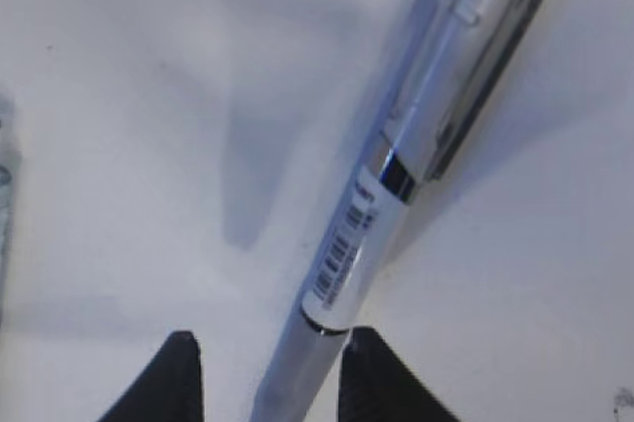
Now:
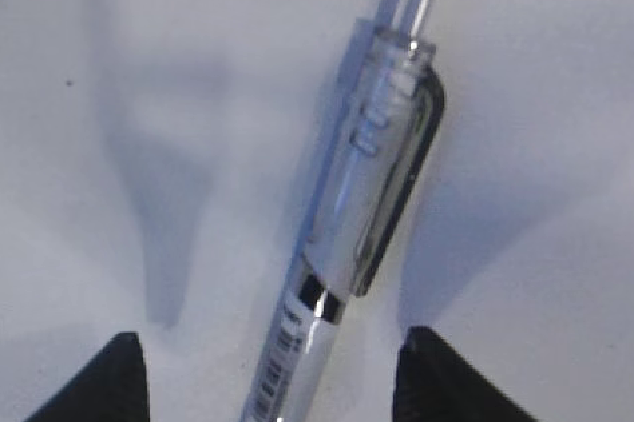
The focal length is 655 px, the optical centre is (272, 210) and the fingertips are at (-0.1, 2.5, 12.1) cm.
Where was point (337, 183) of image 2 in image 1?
[429, 55]
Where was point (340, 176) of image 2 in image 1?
[433, 48]
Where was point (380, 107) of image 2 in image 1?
out of view
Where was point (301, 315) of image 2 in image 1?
[374, 192]
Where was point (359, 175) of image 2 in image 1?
[453, 47]
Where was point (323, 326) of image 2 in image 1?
[395, 205]
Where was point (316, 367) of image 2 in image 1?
[383, 244]
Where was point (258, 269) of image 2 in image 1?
[332, 144]
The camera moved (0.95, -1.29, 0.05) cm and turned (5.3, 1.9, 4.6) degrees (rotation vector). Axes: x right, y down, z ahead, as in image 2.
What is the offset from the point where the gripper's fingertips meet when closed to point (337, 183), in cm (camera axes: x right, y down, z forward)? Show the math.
Same point in image 1: (429, 55)
Lens distortion: small
Without the rotation = (429, 55) rotated by (-5.3, -1.9, -4.6) degrees = (393, 108)
Disparity in y = 108 - 183 = -75 px
Pixels from centre = 108 - 210 = -102 px
Depth = (focal length × move down - pixels from centre × move ahead) / disparity = (655 × (-1.29) - (-102) × 0.05) / (-75) = (-844.95 - (-5.1)) / (-75) = -839.85 / (-75) = 11.2 cm
Right of the camera = (x - centre x) × depth / focal length = (337 - 272) × 11.2 / 655 = 1.1 cm
Down from the camera = (y - centre y) × depth / focal length = (183 - 210) × 11.2 / 655 = -0.5 cm
From the fingertips = (right, down, depth) - fingertips = (1.1, -0.5, 11.2) - (-0.1, 2.5, 12.1) = (1.2, -3.0, -0.9) cm
Between the fingers? no
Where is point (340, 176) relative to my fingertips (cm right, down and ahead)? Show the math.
Same point in image 1: (433, 48)
Lens distortion: small
Without the rotation = (433, 48) rotated by (-5.3, -1.9, -4.6) degrees = (397, 101)
Disparity in y = 101 - 176 = -75 px
Pixels from centre = 101 - 210 = -109 px
Depth = (focal length × move down - pixels from centre × move ahead) / disparity = (655 × (-1.29) - (-109) × 0.05) / (-75) = (-844.95 - (-5.45)) / (-75) = -839.5 / (-75) = 11.2 cm
Right of the camera = (x - centre x) × depth / focal length = (340 - 272) × 11.2 / 655 = 1.2 cm
Down from the camera = (y - centre y) × depth / focal length = (176 - 210) × 11.2 / 655 = -0.6 cm
From the fingertips = (right, down, depth) - fingertips = (1.2, -0.6, 11.2) - (-0.1, 2.5, 12.1) = (1.3, -3.1, -0.9) cm
Between the fingers? no
